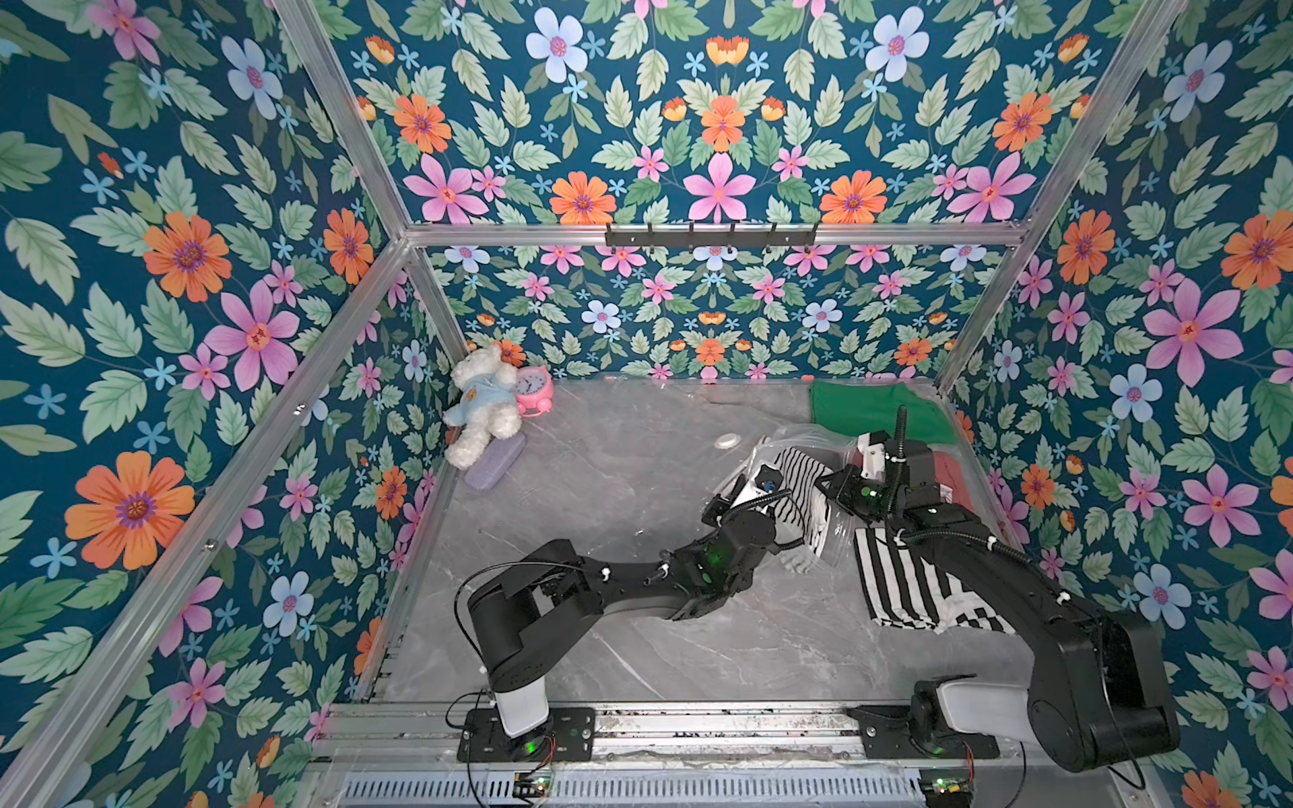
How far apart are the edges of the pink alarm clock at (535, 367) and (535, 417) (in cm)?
13.2
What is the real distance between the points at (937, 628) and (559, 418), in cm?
87.1
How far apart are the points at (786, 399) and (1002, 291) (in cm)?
49.7
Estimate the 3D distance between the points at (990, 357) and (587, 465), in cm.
91.6
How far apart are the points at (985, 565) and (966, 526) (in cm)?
7.4
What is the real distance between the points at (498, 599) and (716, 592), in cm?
28.2
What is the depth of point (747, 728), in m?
0.760
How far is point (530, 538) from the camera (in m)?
0.968
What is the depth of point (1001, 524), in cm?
102.7
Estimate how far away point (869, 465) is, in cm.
79.8
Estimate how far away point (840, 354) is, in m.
1.204
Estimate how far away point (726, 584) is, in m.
0.656
